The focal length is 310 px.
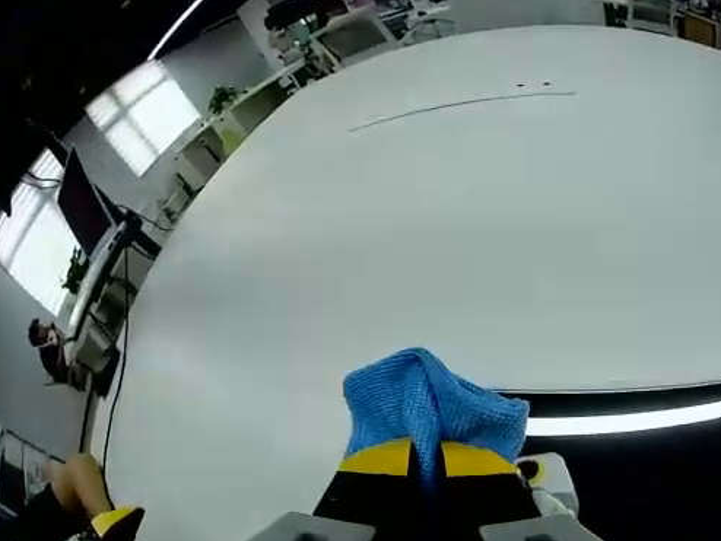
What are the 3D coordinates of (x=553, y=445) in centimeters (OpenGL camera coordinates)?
(8.0, -7.3, -9.5)

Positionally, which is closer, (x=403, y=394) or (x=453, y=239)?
(x=403, y=394)

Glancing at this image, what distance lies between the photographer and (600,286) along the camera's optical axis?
129 millimetres

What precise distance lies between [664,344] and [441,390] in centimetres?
12.1

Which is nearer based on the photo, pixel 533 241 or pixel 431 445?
pixel 431 445

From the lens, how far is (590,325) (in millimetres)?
121

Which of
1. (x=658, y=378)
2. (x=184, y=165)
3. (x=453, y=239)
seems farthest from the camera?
(x=184, y=165)

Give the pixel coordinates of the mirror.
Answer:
(685, 461)

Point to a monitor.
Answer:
(79,199)

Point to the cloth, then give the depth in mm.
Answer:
(429, 403), 99 mm

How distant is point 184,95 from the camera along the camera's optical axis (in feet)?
10.916

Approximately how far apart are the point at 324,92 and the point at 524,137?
63.6 cm

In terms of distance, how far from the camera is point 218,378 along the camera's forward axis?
231 mm

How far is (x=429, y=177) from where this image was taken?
25.5 cm

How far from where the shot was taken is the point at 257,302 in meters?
0.262

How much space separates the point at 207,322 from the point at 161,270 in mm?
321

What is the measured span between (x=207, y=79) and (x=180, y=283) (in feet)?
14.921

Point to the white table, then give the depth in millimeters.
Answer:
(539, 199), 187 millimeters

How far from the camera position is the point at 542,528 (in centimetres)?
4.1

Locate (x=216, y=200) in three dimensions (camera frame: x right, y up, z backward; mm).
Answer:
(-280, 139, -539)

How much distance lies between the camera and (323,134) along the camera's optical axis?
1.500ft
